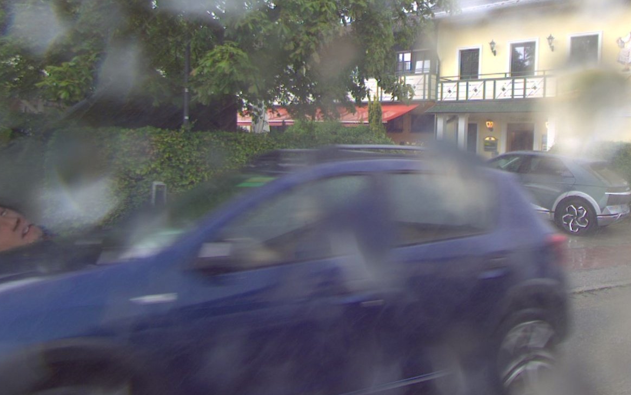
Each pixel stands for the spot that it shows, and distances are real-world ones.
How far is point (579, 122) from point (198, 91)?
43.3ft

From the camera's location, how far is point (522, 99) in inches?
688

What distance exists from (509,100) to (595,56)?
3.22 m

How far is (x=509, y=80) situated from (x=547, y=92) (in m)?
1.44

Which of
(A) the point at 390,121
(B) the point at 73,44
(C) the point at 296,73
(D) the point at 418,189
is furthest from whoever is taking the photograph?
(A) the point at 390,121

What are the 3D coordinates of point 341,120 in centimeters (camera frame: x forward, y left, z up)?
(2166, -113, 301)

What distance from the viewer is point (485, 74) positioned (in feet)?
60.4

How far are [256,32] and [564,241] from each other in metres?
5.51

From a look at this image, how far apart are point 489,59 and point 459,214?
18368 millimetres

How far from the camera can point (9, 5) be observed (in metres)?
8.41

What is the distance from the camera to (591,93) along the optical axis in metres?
16.7

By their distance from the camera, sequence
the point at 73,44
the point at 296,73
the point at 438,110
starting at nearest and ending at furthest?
the point at 73,44, the point at 296,73, the point at 438,110

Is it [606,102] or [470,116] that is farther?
[470,116]

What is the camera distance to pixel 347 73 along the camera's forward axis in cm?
1085

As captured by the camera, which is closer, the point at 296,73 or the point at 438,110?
the point at 296,73

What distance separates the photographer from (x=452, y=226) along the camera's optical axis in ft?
10.2

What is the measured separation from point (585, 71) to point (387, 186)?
51.9ft

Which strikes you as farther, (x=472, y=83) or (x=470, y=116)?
(x=470, y=116)

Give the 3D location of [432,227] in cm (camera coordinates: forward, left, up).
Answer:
(334, -75, -18)

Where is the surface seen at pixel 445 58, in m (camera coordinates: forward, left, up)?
(21.31, -5.38, 5.54)

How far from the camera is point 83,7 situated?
7.35 meters

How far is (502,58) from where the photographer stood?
19298 millimetres

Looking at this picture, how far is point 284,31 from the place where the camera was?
752cm
